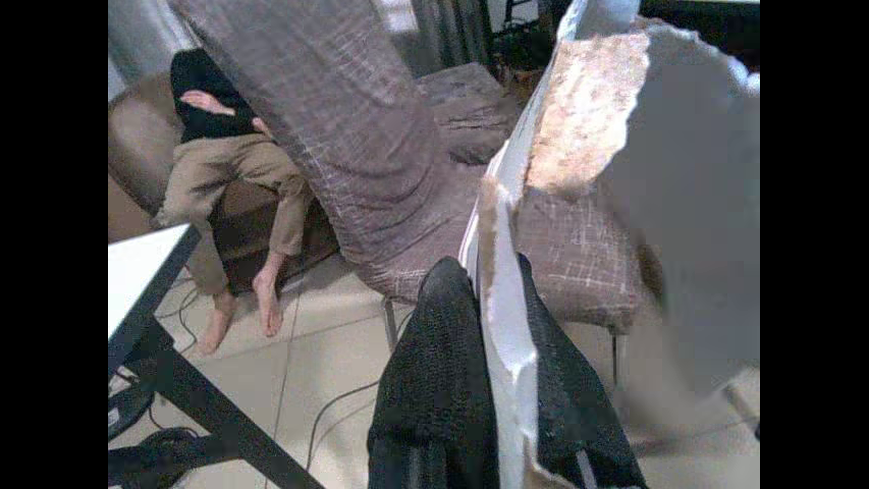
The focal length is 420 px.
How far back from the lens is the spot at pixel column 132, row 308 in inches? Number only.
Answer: 12.0
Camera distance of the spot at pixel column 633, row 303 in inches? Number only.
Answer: 22.8
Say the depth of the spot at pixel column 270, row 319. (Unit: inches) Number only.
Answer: 49.5
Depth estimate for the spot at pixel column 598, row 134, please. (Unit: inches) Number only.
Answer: 3.1
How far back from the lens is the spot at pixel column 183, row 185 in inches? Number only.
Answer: 47.5
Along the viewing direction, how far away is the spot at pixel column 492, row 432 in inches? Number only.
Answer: 2.4
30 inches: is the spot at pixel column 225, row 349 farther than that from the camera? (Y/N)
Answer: Y
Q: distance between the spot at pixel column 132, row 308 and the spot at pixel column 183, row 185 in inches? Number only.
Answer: 41.7
